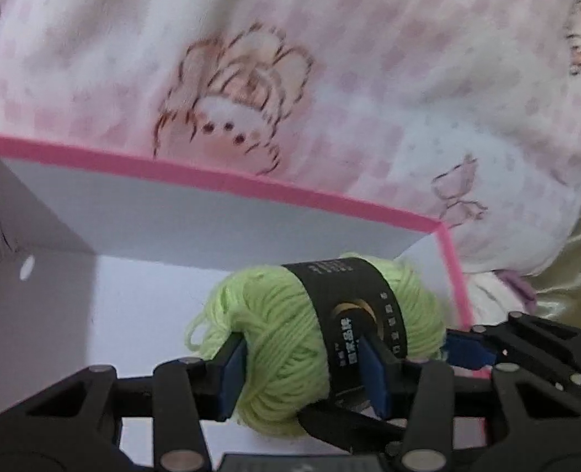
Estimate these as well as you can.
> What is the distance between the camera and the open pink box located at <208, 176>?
around 20.6 centimetres
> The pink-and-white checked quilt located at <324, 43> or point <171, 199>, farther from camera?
the pink-and-white checked quilt located at <324, 43>
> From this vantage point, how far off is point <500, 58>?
around 28.3 centimetres
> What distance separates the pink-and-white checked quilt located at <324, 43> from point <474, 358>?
around 21.8 centimetres
